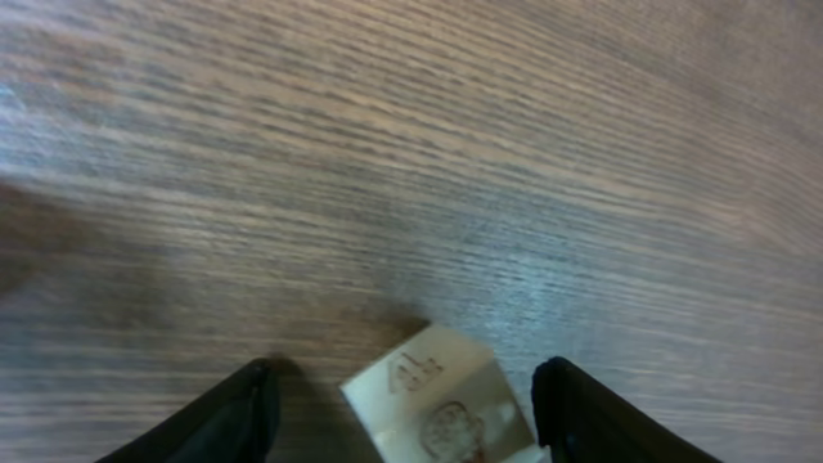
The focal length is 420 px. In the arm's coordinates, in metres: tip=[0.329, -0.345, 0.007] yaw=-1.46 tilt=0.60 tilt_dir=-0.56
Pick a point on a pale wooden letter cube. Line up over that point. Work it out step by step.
Pale wooden letter cube: pixel (437, 405)
Going straight down, the gripper lands at: (408, 380)
Offset right in the picture: about 0.003 m
Offset up in the picture: about -0.003 m
Picture right, in the arm's axes = (cos(yaw), sin(yaw)) = (cos(-1.46), sin(-1.46)) = (0.111, -0.994)
Picture up, in the arm's axes = (-sin(yaw), cos(yaw)) = (0.994, 0.111)
Move = offset right * picture right + offset up * picture up = 0.003 * (0.111, -0.994) + (-0.003) * (0.994, 0.111) = (-0.003, -0.003) m
Target = tip + move = (0.329, -0.345) + (-0.003, -0.003) = (0.326, -0.348) m
Distance to move = sqrt((-0.003)^2 + (-0.003)^2) = 0.004 m
Lined up before the move (within 0.02 m)? 0.004 < 0.02, so yes
